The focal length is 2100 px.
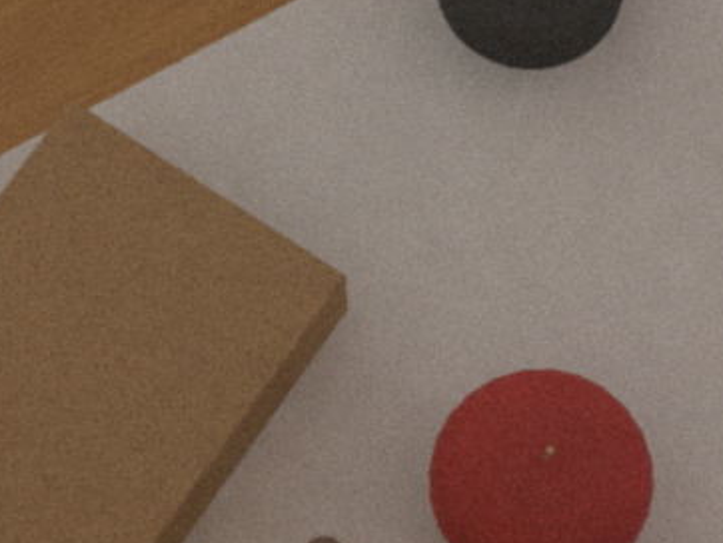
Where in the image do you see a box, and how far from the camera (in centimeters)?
[68,398], 75.5 centimeters

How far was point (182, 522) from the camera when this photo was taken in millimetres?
760

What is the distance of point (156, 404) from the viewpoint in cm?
75.4

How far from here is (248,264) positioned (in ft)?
2.527

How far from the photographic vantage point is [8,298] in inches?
30.20

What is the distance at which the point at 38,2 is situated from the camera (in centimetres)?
180.7

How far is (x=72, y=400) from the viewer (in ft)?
2.476
